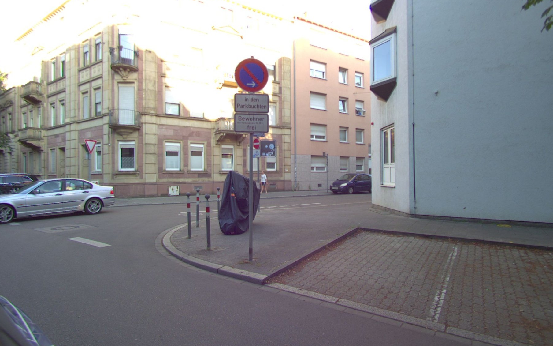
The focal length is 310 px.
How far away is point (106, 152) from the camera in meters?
18.6

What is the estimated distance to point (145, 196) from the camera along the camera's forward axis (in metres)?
18.6

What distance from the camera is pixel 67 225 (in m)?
9.08

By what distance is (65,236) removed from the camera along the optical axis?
290 inches

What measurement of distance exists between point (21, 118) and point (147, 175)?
60.2ft

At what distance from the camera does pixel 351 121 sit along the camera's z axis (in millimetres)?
29455

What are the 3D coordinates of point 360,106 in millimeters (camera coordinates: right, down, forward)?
(8283, -6396, 30471)

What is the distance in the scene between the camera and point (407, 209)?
9.52 metres

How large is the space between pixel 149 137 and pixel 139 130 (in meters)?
0.73

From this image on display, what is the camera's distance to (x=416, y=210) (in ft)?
30.2

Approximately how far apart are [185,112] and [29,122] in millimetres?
16940

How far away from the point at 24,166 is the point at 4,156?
4.70m

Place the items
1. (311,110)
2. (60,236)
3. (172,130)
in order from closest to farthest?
1. (60,236)
2. (172,130)
3. (311,110)

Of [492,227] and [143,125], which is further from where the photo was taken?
[143,125]

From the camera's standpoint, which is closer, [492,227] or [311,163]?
[492,227]

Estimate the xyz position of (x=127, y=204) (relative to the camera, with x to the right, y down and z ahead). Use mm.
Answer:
(-8207, 1680, 16551)

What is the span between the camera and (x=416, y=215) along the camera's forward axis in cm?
922

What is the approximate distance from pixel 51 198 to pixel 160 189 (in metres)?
8.87

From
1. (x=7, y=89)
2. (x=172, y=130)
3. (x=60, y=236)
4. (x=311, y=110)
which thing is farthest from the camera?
(x=7, y=89)

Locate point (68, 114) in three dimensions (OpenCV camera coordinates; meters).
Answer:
(-15.13, -4.17, 21.58)

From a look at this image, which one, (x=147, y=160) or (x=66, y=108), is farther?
(x=66, y=108)

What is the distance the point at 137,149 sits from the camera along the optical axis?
731 inches

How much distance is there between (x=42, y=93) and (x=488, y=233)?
98.9ft
